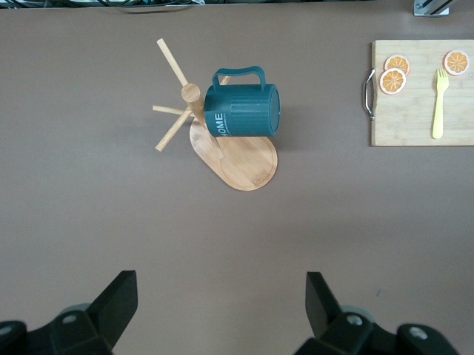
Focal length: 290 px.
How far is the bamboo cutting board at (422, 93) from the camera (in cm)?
65.5
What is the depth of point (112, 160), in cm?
65.0
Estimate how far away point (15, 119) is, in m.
0.64
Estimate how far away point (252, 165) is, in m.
0.65
